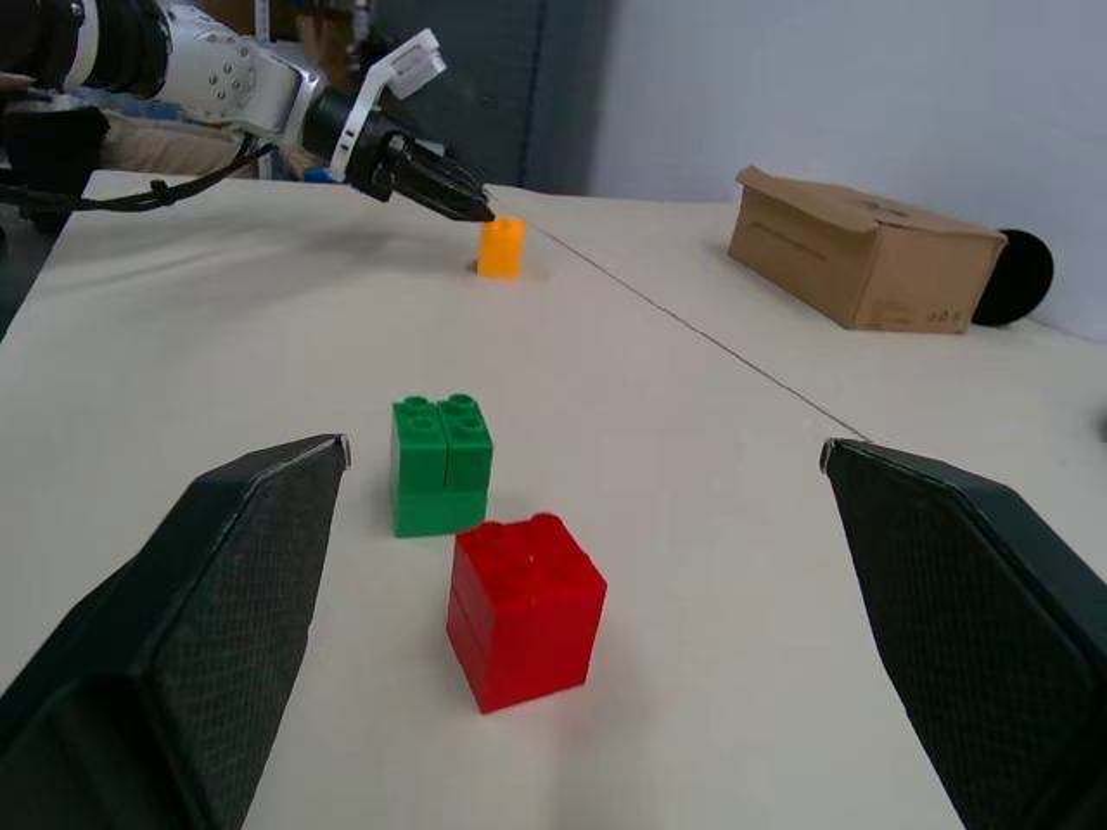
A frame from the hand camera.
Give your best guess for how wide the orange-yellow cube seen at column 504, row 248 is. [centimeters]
approximately 3.1 centimeters
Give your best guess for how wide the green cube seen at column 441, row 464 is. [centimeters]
approximately 3.2 centimeters
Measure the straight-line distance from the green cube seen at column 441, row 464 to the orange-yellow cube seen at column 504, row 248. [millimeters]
approximately 298 millimeters
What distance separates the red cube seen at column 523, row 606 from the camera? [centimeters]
approximately 16.3 centimeters
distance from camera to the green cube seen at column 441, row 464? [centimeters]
approximately 22.4 centimeters
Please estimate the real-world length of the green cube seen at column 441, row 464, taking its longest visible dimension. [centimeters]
approximately 4.7 centimeters
